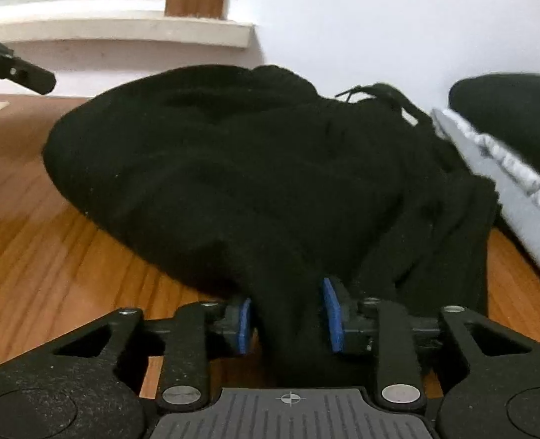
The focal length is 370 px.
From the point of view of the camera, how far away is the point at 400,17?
412 mm

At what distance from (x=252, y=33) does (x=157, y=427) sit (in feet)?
1.443

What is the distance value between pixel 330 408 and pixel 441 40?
1.681 feet

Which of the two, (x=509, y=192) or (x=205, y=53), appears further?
(x=205, y=53)

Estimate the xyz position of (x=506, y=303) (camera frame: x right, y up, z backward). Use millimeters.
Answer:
(162, -61, -216)

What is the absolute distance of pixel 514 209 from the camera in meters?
0.292

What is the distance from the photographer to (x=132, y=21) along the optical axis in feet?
1.231

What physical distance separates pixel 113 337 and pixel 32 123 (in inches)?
15.51

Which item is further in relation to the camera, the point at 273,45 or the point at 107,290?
the point at 273,45

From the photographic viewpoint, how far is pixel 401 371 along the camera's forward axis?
6.2 centimetres

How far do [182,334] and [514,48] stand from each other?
585 millimetres

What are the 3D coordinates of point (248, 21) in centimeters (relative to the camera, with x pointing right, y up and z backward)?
(-2.9, 24.1, -41.3)

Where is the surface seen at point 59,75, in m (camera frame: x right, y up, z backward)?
(-0.298, 0.194, -0.435)

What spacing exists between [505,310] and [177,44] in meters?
0.449

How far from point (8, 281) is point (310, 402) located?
20.0 cm

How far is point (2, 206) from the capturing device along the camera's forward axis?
231 millimetres

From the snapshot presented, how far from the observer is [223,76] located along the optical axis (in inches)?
10.13

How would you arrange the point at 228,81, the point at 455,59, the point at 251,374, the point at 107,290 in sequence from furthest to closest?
the point at 455,59 > the point at 228,81 > the point at 107,290 > the point at 251,374

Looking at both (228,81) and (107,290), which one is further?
(228,81)

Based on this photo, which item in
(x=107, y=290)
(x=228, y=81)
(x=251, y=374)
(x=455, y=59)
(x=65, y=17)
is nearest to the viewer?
(x=251, y=374)

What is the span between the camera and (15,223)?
21.9cm

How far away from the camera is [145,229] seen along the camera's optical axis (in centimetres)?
17.7

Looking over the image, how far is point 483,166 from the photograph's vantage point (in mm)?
349
